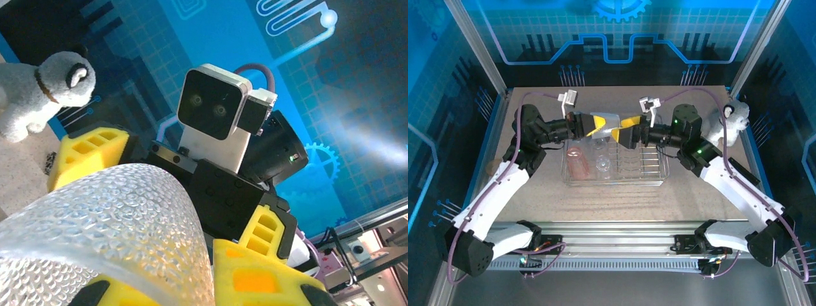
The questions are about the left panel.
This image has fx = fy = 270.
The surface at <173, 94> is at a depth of 72.3 centimeters.
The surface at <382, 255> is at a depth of 68.6 centimeters.
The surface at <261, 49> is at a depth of 68.3 centimeters.
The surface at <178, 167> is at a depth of 20.4 centimeters.
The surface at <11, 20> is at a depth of 70.1 centimeters.
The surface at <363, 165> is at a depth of 73.9 centimeters.
